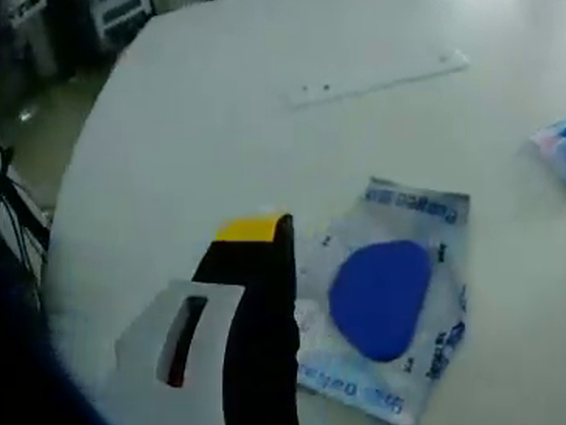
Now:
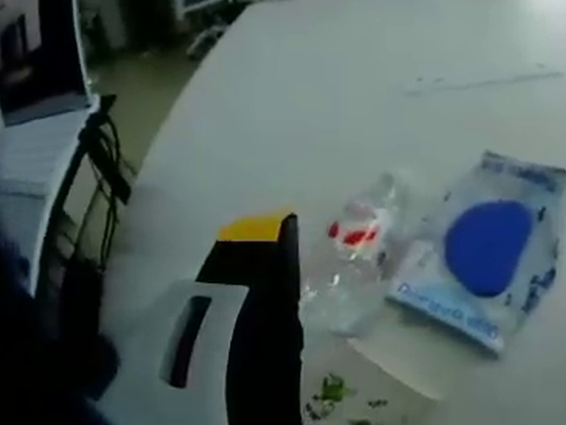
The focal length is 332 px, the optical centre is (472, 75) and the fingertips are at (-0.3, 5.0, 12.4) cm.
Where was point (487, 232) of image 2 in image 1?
[378, 282]
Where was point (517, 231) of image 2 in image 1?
[413, 277]
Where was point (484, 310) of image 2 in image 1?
[384, 379]
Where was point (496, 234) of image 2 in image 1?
[389, 283]
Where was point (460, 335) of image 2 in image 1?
[358, 412]
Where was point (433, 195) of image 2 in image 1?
[311, 238]
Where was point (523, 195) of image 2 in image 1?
[417, 231]
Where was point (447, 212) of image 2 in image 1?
[328, 260]
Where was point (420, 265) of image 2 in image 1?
[304, 329]
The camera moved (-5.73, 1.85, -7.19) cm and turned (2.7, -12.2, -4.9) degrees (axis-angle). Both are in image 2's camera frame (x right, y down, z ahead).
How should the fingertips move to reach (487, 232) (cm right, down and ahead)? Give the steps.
In image 1: (378, 282)
Lens distortion: too large to triangulate
Estimated depth ≈ 29.4 cm
Right of the camera ≈ 1.5 cm
Down from the camera ≈ 15.1 cm
From the fingertips = (right, down, depth) - fingertips = (1.5, 15.1, 29.4) - (-0.3, 5.0, 12.4) = (1.8, 10.1, 17.0) cm
Is that point where the fingertips would close? no
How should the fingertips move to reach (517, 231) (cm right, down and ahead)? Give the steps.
In image 1: (413, 277)
Lens distortion: too large to triangulate
Estimated depth ≈ 29.9 cm
Right of the camera ≈ 4.4 cm
Down from the camera ≈ 15.3 cm
From the fingertips = (right, down, depth) - fingertips = (4.4, 15.3, 29.9) - (-0.3, 5.0, 12.4) = (4.7, 10.3, 17.5) cm
Is that point where the fingertips would close? no
